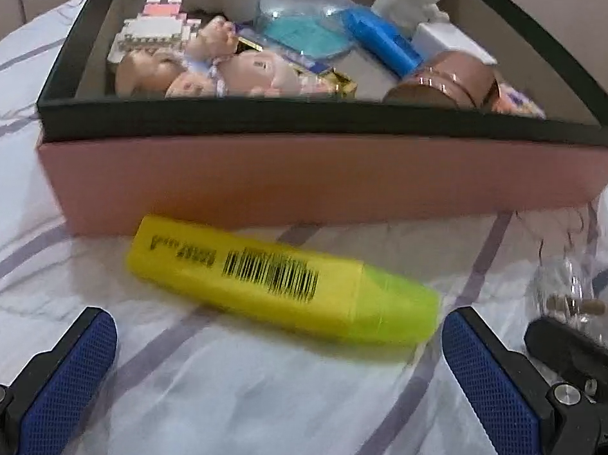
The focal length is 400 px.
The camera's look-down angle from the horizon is 53 degrees.
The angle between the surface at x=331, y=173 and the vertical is 0 degrees.
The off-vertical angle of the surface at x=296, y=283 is 79 degrees.
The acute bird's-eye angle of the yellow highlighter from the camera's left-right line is 10 degrees.
